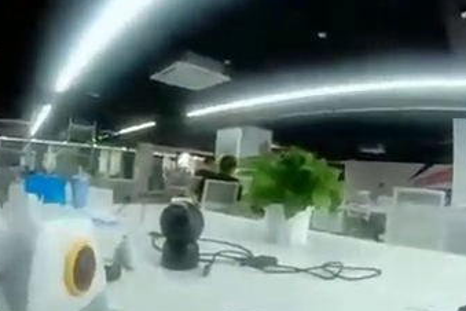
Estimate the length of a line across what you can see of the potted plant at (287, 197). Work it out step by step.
Actual size: about 28.3 cm
Edges: (252, 206), (341, 185)
Size in the image = sqrt((341 - 252)^2 + (206 - 185)^2) = 91 px
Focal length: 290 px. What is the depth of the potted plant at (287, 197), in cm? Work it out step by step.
Depth = focal length * actual size / size in the image = 290 * 28.3 / 91 = 90.2 cm
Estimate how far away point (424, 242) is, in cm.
142.3
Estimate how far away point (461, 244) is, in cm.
126.3
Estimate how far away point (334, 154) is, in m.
5.045
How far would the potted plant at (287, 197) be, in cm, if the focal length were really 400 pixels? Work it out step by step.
Depth = focal length * actual size / size in the image = 400 * 28.3 / 91 = 124.4 cm
